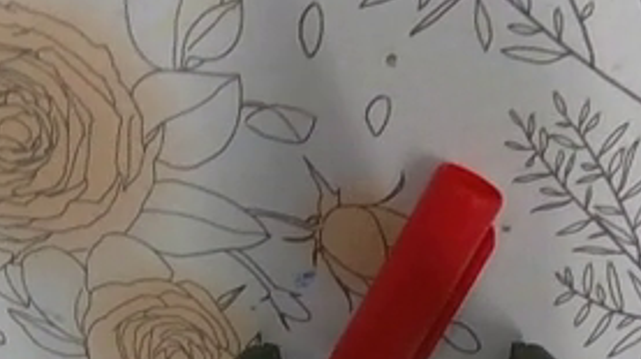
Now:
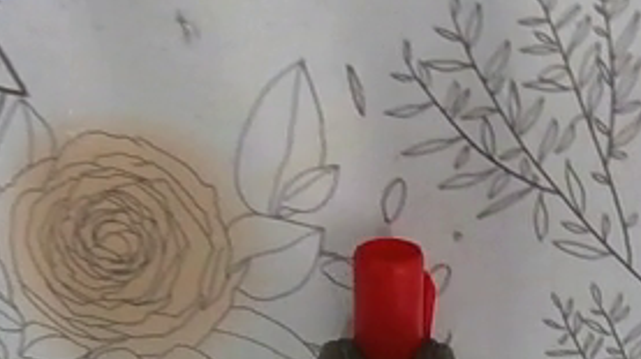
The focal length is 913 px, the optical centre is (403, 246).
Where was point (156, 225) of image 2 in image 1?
[53, 102]
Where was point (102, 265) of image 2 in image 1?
[5, 156]
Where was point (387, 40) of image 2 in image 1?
out of view
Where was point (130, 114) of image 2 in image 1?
out of view
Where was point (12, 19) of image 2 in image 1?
out of view
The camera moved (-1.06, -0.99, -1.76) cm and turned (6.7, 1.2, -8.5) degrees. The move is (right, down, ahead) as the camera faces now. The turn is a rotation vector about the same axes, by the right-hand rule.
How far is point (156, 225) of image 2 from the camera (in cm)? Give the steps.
In image 1: (53, 102)
Lens distortion: small
With the camera's turn undone = (53, 102) rotated by (-6.7, -1.2, 8.5) degrees = (53, 158)
Shift in x = 53 − 156 = -103 px
Pixels from centre = 53 − 403 = -350 px
Depth = (focal length × move right − pixels from centre × move ahead) / shift = (913 × (-1.06) − (-350) × (-1.76)) / (-103) = (-967.78 − 616) / (-103) = -1583.78 / (-103) = 15.4 cm
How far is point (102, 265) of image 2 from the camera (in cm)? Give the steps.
In image 1: (5, 156)
Lens distortion: small
With the camera's turn undone = (5, 156) rotated by (-6.7, -1.2, 8.5) degrees = (-5, 203)
Shift in x = -5 − 102 = -107 px
Pixels from centre = -5 − 403 = -408 px
Depth = (focal length × move right − pixels from centre × move ahead) / shift = (913 × (-1.06) − (-408) × (-1.76)) / (-107) = (-967.78 − 718.08) / (-107) = -1685.86 / (-107) = 15.8 cm
